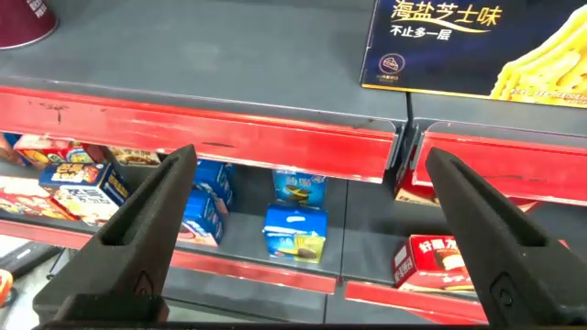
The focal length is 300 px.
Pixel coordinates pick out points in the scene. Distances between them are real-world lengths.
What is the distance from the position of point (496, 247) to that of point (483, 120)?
0.151 metres

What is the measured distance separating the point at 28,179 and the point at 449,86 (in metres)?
0.703

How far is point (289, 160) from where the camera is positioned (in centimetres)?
22.9

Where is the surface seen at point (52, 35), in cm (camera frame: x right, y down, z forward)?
(-22.2, -12.0, 27.7)

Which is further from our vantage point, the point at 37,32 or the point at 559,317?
the point at 37,32

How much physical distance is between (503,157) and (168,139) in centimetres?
24.6

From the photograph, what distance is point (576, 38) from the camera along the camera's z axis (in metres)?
0.170

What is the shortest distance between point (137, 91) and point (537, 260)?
0.251 meters

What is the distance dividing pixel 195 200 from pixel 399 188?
39.0 centimetres

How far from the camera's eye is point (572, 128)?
0.195m

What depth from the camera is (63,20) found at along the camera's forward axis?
0.290 metres

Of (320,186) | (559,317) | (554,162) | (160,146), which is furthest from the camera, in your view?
(320,186)

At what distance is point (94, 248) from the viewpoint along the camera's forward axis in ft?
0.247

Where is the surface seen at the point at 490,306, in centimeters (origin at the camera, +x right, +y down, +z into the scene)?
(5.6, 4.1, 8.4)

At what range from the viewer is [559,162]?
19.8 cm

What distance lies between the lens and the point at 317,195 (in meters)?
0.568

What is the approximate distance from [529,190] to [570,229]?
20.93 inches

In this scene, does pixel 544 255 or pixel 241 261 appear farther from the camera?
pixel 241 261

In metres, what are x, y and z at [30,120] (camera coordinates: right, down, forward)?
(-0.217, -0.036, 0.248)

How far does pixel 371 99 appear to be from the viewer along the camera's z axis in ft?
0.711

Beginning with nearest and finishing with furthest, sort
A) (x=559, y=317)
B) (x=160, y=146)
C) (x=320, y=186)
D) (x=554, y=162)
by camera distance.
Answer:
1. (x=559, y=317)
2. (x=554, y=162)
3. (x=160, y=146)
4. (x=320, y=186)

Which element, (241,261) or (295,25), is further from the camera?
(241,261)

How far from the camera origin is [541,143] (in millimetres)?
196
